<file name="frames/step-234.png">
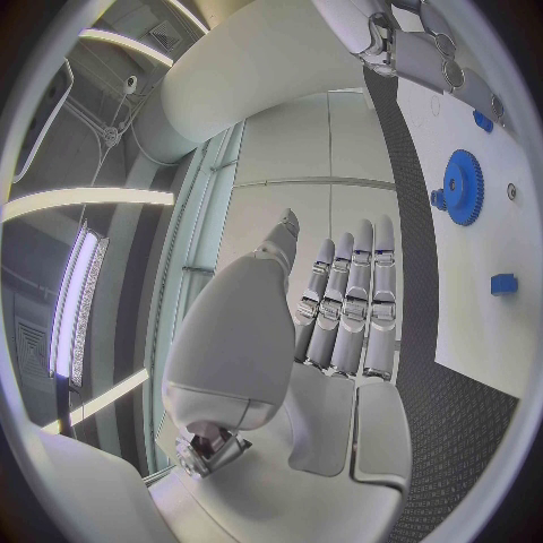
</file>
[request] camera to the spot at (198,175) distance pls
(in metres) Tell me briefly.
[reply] 1.94 m from the camera.
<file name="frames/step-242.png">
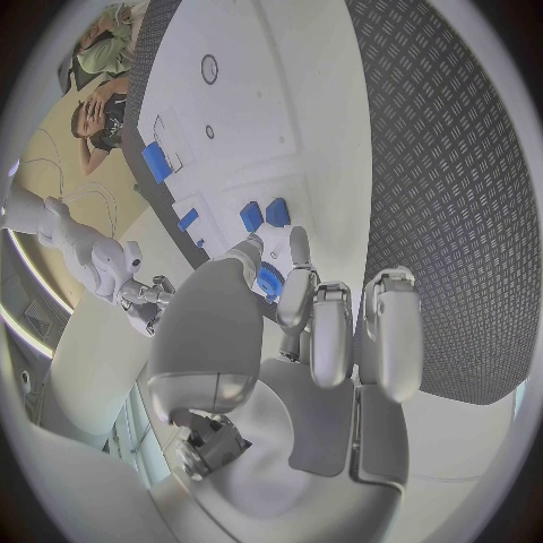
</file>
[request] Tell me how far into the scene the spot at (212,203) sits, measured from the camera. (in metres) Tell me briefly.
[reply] It's about 0.21 m away.
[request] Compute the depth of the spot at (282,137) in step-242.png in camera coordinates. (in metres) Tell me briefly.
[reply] 0.09 m.
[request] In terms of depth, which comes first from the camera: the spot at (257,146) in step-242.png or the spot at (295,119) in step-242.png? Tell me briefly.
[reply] The spot at (295,119) in step-242.png is in front.
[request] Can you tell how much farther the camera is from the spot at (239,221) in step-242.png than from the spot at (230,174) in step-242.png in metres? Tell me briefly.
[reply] Roughly 0.05 m.
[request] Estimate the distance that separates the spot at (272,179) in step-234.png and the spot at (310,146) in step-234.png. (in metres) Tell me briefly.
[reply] About 0.38 m.
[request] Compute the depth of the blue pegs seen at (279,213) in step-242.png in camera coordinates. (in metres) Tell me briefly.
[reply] 0.13 m, roughly.
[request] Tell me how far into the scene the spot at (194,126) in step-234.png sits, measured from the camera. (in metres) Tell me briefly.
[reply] 1.13 m from the camera.
